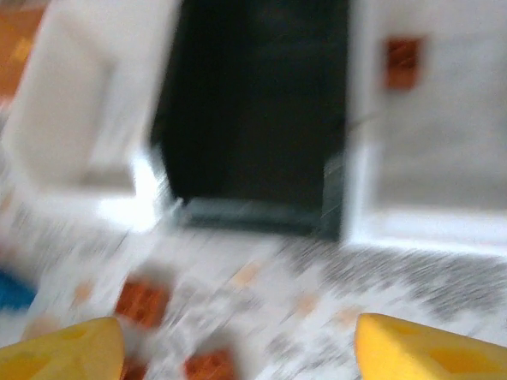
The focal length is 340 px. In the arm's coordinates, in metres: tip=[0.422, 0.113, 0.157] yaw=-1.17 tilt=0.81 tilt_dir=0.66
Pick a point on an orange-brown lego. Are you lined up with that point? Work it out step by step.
Orange-brown lego: pixel (211, 372)
Where the gripper would land if lowered straight down: (293, 326)
Error right in the picture ≈ -0.052 m
Error up in the picture ≈ -0.028 m
Picture right, in the arm's axes = (cos(yaw), sin(yaw)) = (cos(-1.17), sin(-1.17)) = (0.390, -0.921)
Picture up, in the arm's axes = (-sin(yaw), cos(yaw)) = (0.921, 0.390)
Move = error right × picture right + error up × picture up = -0.052 × (0.390, -0.921) + (-0.028) × (0.921, 0.390) = (-0.046, 0.037) m
Goal = tip + move = (0.422, 0.113) + (-0.046, 0.037) = (0.376, 0.150) m
Length of the move = √((-0.046)² + 0.037²) = 0.059 m
Lined up (within 0.02 m)? 0.059 ≥ 0.02, so no
